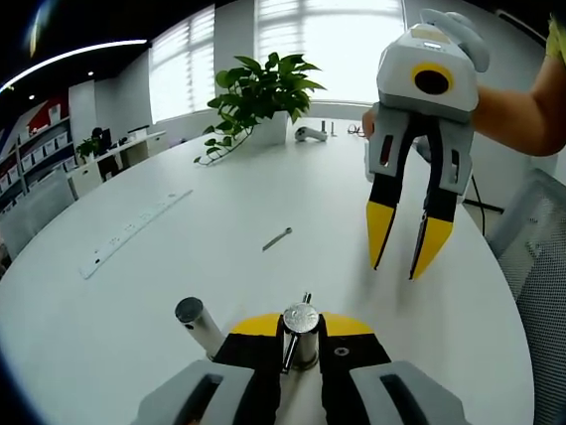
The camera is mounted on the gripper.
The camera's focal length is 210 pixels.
Does the camera see the metal pin located at <302, 328> from a shorter distance than the cotter pin located at <276, 239>?
yes

Need depth of pixel <345, 173> from the camera.
~458 millimetres

How far are pixel <438, 108> and the cotter pin located at <276, 239> from each other?
~226 millimetres

Report the depth value at pixel <438, 108>.
~104 millimetres

Could you estimate how far pixel <174, 108> is from the camera?
~2847 millimetres

